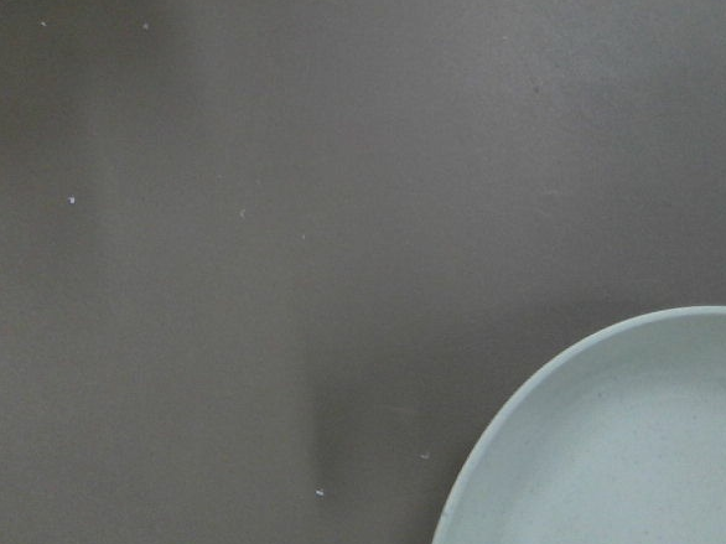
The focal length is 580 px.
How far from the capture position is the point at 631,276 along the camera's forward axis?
8.26 inches

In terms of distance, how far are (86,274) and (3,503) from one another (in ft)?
0.242

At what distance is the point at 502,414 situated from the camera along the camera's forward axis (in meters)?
0.176

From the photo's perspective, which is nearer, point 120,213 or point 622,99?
point 120,213

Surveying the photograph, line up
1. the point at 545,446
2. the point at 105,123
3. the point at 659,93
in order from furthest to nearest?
1. the point at 659,93
2. the point at 105,123
3. the point at 545,446

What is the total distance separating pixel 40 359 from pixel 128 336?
0.092 ft

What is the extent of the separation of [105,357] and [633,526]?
7.04 inches

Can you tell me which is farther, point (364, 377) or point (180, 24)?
point (180, 24)

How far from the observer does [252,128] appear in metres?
0.215

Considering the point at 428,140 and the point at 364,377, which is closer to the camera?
the point at 364,377

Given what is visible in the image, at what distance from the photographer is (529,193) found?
216 mm

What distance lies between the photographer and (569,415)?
186 mm

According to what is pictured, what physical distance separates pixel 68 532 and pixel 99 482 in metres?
0.016

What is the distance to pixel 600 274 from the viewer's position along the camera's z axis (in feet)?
0.686

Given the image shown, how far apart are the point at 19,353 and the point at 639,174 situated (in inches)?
9.06

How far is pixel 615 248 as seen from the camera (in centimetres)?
21.2

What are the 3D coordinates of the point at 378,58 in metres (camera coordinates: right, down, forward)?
(0.006, -0.084, 0.227)

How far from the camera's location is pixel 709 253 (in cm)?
21.4

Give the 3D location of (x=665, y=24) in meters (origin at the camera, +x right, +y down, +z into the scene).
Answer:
(0.129, -0.106, 0.242)

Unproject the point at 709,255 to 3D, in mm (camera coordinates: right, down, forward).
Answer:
(130, -6, 214)

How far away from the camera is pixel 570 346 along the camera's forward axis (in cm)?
20.1

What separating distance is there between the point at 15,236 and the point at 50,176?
24mm

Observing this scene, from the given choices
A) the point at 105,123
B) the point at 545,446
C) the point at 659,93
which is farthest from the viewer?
the point at 659,93
